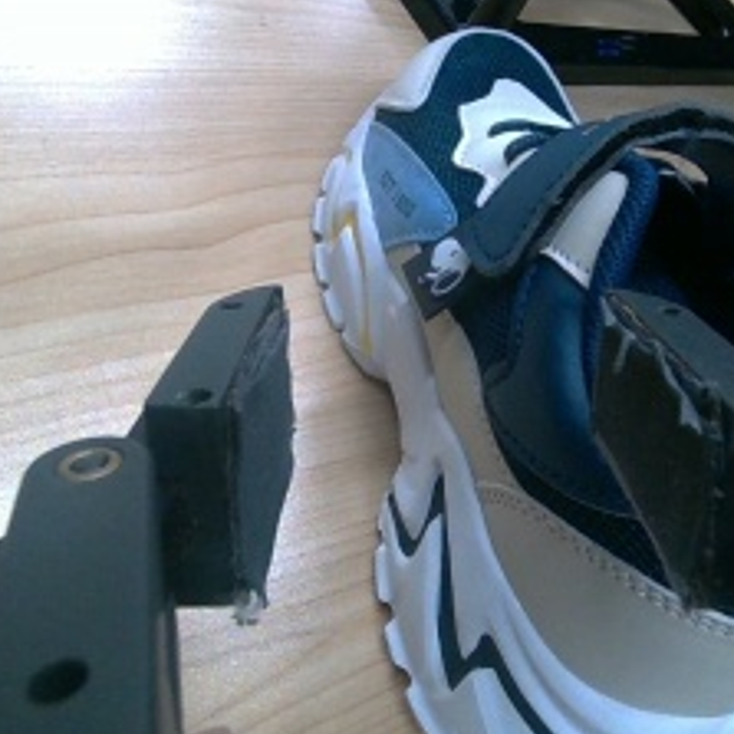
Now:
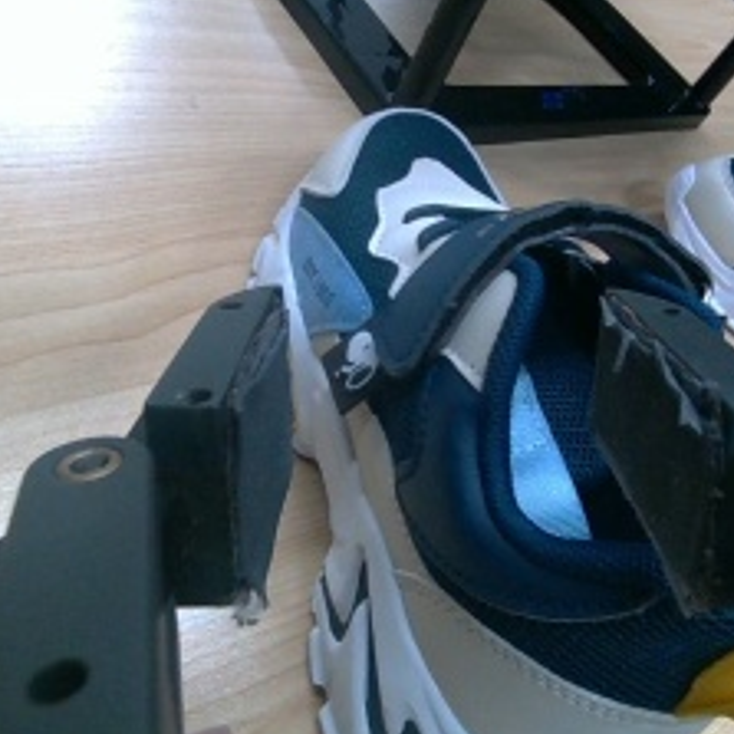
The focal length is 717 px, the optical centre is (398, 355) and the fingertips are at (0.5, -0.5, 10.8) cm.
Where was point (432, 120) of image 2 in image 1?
[513, 42]
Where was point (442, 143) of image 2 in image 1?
[523, 65]
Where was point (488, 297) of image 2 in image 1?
[595, 195]
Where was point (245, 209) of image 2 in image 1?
[315, 129]
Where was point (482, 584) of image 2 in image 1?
[582, 488]
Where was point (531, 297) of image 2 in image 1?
[646, 192]
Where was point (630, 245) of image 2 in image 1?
out of view
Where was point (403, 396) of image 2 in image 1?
[493, 301]
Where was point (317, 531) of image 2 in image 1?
[385, 452]
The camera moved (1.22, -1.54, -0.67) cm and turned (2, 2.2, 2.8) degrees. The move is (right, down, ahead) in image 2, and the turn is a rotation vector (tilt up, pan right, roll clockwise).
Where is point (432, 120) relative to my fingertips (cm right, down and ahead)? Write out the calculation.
Same point in image 1: (513, 42)
Lens distortion: small
Without the rotation = (513, 42) rotated by (-2, -2.2, -2.8) degrees = (469, 68)
Shift in y = 68 - 120 = -52 px
Pixels from centre = 68 - 355 = -287 px
Depth = (focal length × move down - pixels from centre × move ahead) / shift = (717 × (-1.54) - (-287) × (-0.67)) / (-52) = (-1104.18 - 192.29) / (-52) = -1296.47 / (-52) = 24.9 cm
Right of the camera = (x - centre x) × depth / focal length = (432 - 398) × 24.9 / 717 = 1.2 cm
Down from the camera = (y - centre y) × depth / focal length = (120 - 355) × 24.9 / 717 = -8.2 cm
Offset = (right, down, depth) - fingertips = (1.2, -8.2, 24.9) - (0.5, -0.5, 10.8) = (0.7, -7.7, 14.1) cm
Between the fingers? no
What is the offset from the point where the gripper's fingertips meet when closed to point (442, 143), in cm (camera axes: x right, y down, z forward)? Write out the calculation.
Same point in image 1: (523, 65)
Lens distortion: small
Without the rotation = (523, 65) rotated by (-2, -2.2, -2.8) degrees = (480, 90)
Shift in y = 90 - 143 = -53 px
Pixels from centre = 90 - 355 = -265 px
Depth = (focal length × move down - pixels from centre × move ahead) / shift = (717 × (-1.54) - (-265) × (-0.67)) / (-53) = (-1104.18 - 177.55) / (-53) = -1281.73 / (-53) = 24.2 cm
Right of the camera = (x - centre x) × depth / focal length = (442 - 398) × 24.2 / 717 = 1.5 cm
Down from the camera = (y - centre y) × depth / focal length = (143 - 355) × 24.2 / 717 = -7.2 cm
Offset = (right, down, depth) - fingertips = (1.5, -7.2, 24.2) - (0.5, -0.5, 10.8) = (1.0, -6.7, 13.4) cm
Between the fingers? no
